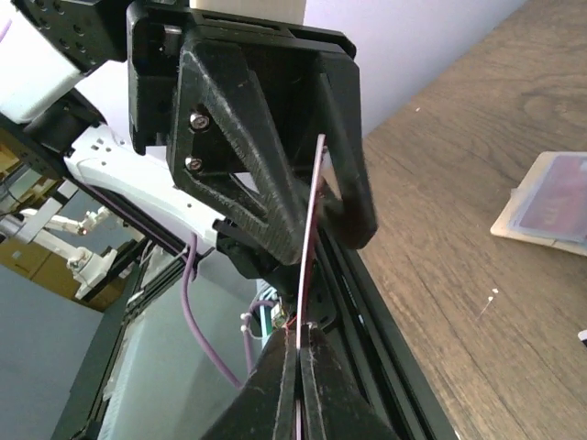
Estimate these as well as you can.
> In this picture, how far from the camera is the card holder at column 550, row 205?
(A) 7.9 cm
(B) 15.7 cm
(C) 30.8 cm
(C) 30.8 cm
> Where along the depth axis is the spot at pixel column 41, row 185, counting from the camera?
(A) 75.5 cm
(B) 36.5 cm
(A) 75.5 cm
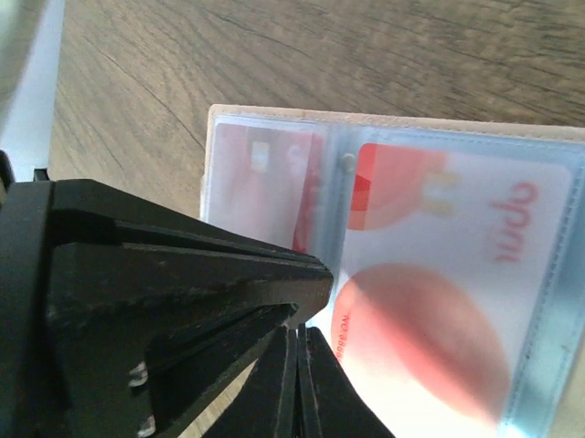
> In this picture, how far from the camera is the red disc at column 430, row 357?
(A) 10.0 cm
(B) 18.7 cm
(A) 10.0 cm
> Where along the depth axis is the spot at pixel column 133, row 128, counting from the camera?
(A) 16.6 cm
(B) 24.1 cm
(B) 24.1 cm
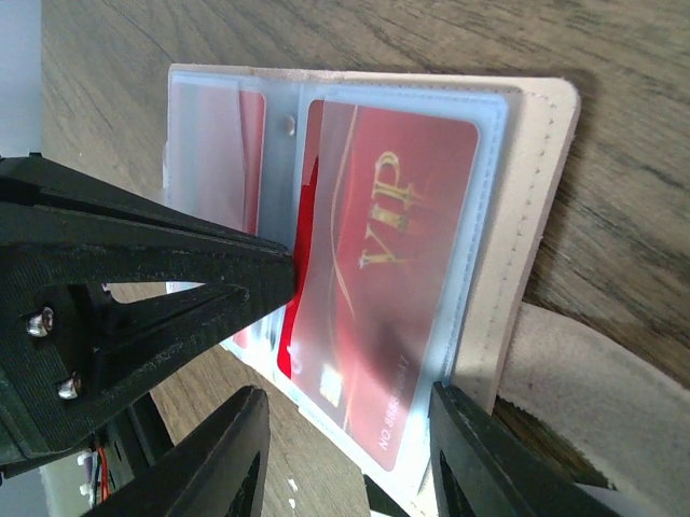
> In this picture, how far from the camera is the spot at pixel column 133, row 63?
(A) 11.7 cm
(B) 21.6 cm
(B) 21.6 cm
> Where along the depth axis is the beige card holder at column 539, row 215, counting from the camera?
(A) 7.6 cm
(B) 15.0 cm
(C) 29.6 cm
(A) 7.6 cm
